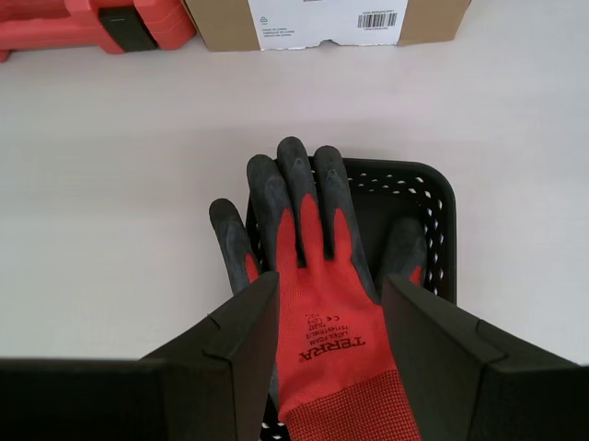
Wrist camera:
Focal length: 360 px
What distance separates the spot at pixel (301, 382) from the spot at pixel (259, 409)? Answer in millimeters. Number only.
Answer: 114
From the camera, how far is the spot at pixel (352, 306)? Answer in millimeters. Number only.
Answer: 199
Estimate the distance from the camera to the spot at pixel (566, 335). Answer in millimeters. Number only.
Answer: 257
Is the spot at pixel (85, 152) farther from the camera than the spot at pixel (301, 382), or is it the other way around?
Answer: spot at pixel (85, 152)
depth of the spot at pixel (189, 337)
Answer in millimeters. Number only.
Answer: 65
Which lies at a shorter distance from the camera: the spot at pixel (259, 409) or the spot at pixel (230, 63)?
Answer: spot at pixel (259, 409)
